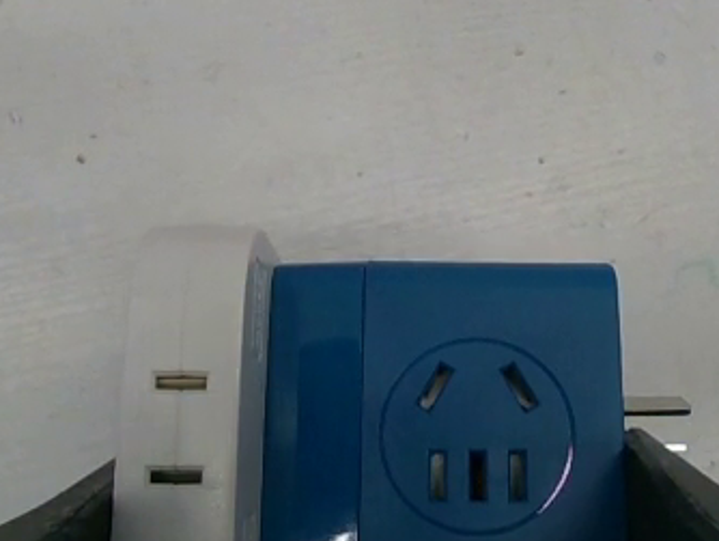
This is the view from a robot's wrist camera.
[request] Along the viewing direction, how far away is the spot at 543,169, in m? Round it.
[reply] Looks like 0.23 metres.
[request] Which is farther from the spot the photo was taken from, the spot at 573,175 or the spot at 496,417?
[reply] The spot at 573,175 is the farther one.
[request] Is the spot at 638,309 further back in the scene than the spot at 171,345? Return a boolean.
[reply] true
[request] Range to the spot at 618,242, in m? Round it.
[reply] 0.23 metres from the camera.
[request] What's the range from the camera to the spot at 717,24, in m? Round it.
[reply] It's 0.24 metres away.
